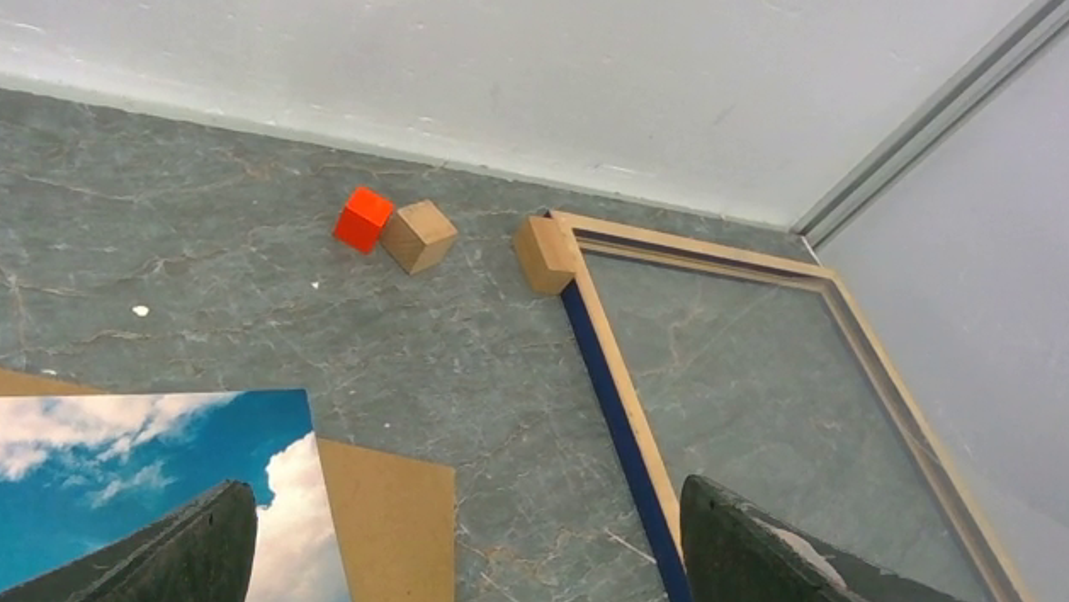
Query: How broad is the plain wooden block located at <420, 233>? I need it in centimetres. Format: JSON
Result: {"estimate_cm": 4.1}
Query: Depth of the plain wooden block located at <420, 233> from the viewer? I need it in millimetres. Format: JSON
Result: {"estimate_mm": 447}
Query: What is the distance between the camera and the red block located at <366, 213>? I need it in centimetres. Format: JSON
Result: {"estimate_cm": 44.1}
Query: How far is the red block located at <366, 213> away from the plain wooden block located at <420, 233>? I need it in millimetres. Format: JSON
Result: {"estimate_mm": 35}
